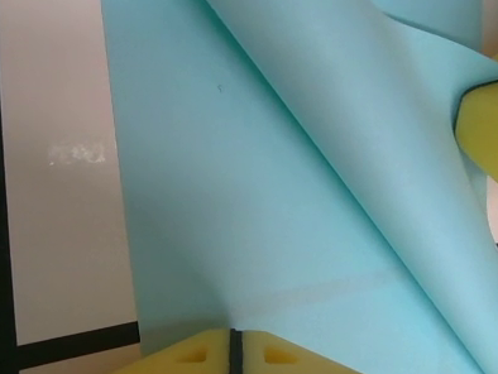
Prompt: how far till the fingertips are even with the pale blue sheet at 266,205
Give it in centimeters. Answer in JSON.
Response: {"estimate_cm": 1.7}

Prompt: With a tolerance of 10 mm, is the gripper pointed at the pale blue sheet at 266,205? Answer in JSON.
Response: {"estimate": false}

